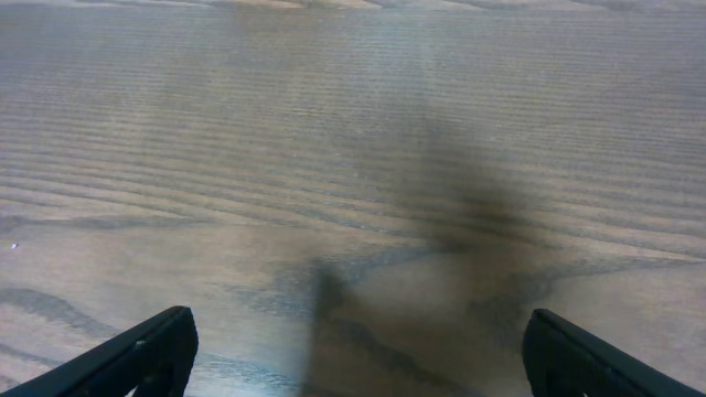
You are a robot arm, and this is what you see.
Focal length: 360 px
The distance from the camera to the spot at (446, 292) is 18 centimeters.
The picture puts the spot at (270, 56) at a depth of 26 centimeters.
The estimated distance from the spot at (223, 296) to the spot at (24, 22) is 31 centimeters.
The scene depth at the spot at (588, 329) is 16 centimeters.
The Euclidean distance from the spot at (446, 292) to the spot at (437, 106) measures 11 centimeters.
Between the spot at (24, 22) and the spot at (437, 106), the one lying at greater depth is the spot at (24, 22).
